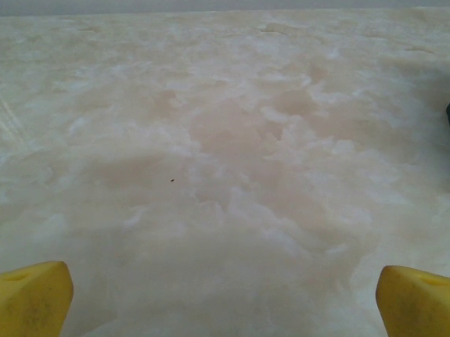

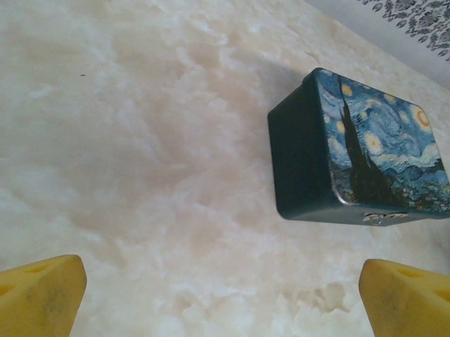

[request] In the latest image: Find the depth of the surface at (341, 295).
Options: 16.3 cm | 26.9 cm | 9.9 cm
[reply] 26.9 cm
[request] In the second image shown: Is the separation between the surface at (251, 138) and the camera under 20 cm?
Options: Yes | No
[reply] No
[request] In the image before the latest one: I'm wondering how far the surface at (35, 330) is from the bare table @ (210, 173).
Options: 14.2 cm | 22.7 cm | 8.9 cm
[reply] 14.2 cm
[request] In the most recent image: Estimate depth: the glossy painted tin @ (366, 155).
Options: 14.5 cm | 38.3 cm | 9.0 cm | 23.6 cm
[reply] 23.6 cm
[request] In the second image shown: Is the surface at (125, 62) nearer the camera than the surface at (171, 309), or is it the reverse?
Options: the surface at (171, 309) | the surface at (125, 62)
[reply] the surface at (171, 309)
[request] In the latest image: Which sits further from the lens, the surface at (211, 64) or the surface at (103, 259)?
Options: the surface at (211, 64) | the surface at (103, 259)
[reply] the surface at (211, 64)
